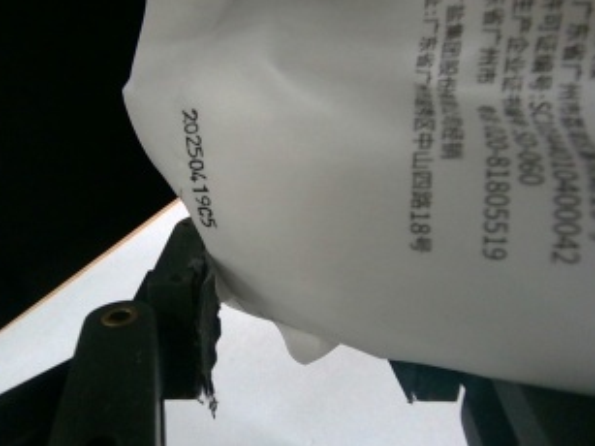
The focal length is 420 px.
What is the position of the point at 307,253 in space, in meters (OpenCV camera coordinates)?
(0.001, 0.005, 0.071)

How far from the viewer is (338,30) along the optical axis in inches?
2.62

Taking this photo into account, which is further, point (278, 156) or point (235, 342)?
point (235, 342)

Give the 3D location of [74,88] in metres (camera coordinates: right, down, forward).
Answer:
(-0.550, -0.333, 0.986)

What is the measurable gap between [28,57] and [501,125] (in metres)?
1.134

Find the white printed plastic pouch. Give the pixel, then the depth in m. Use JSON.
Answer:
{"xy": [448, 183], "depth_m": 0.061}

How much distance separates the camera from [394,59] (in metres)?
0.064

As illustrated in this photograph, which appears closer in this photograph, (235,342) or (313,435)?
(313,435)

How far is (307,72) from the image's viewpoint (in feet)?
0.218

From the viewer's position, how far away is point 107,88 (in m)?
1.043

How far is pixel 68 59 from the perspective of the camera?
97.3 centimetres

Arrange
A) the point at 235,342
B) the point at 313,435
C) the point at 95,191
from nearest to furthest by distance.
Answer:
the point at 313,435
the point at 235,342
the point at 95,191

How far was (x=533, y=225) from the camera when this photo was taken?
5.9 cm

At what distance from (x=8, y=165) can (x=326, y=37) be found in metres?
1.073

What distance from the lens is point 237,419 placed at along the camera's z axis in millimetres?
216

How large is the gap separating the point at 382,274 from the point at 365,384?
0.165 m

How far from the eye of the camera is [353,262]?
6.8cm

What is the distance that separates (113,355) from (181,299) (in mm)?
18
